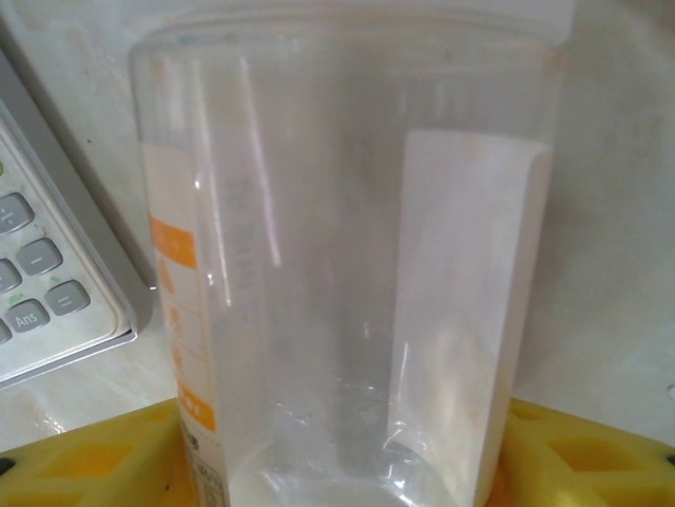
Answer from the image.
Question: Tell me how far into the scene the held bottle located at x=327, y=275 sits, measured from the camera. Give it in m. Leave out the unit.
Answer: 0.103

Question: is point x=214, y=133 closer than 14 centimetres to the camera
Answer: yes

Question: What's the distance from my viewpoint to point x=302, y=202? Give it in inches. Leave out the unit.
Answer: 3.8

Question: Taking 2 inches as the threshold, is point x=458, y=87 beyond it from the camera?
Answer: yes

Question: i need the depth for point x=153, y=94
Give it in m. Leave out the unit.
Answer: 0.094

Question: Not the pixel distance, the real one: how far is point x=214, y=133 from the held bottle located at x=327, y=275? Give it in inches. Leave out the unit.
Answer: 1.6

